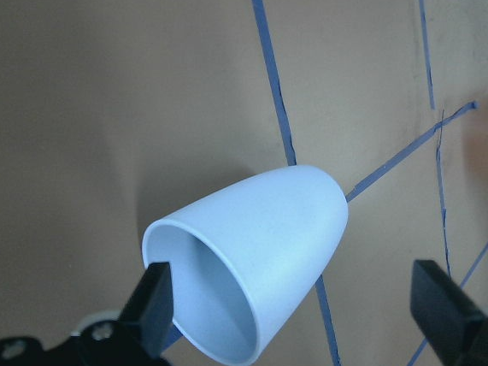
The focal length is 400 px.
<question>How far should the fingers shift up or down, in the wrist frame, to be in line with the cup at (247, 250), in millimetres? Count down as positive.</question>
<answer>-3</answer>
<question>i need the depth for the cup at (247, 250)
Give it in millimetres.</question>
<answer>169</answer>
